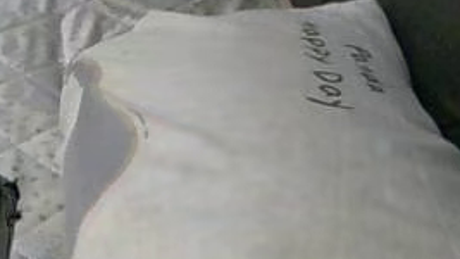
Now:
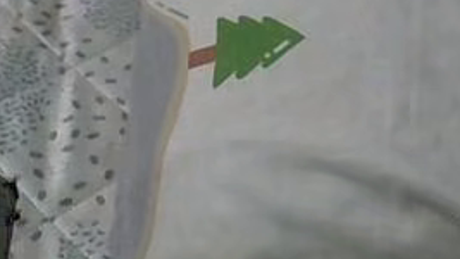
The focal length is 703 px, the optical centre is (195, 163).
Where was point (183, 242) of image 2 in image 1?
out of view
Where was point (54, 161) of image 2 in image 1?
out of view
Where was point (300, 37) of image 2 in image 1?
out of view
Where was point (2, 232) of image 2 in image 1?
on the gripper
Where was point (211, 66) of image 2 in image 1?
out of view
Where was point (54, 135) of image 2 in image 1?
out of view
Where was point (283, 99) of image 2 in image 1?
out of view
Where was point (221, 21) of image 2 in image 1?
out of view
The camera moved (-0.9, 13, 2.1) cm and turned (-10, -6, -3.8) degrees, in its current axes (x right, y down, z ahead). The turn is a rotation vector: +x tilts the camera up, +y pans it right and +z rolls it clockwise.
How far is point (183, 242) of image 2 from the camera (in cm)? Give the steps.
Same point in image 1: out of view, so can't triangulate
Estimated depth ≈ 32.7 cm
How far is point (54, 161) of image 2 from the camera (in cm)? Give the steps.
Same point in image 1: out of view, so can't triangulate
Estimated depth ≈ 46.0 cm
